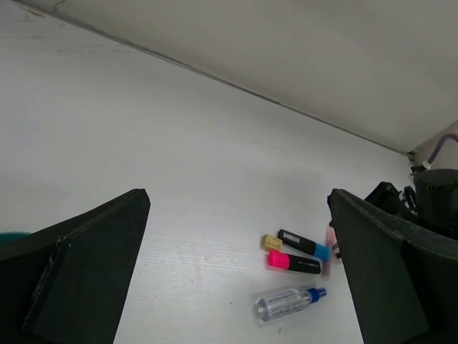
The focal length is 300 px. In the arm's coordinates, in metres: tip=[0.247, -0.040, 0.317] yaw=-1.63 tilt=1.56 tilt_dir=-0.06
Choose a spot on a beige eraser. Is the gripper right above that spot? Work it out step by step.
Beige eraser: at (272, 242)
Where the gripper would land: (125, 318)
Gap right in the image ~ 0.208 m
Gap up in the image ~ 0.136 m
Image right, in the arm's axes = (cos(yaw), sin(yaw)) = (cos(-1.63), sin(-1.63)) = (-0.059, -0.998)
Image up, in the arm's axes = (-sin(yaw), cos(yaw)) = (0.998, -0.059)
Move = gap right * image right + gap up * image up = 0.208 * (-0.059, -0.998) + 0.136 * (0.998, -0.059) = (0.123, -0.216) m
New position = tip + move = (0.247, -0.040) + (0.123, -0.216) = (0.370, -0.256) m
Length of the move = sqrt(0.123**2 + (-0.216)**2) = 0.249 m
Lined up (within 0.02 m)? 0.249 >= 0.02, so no
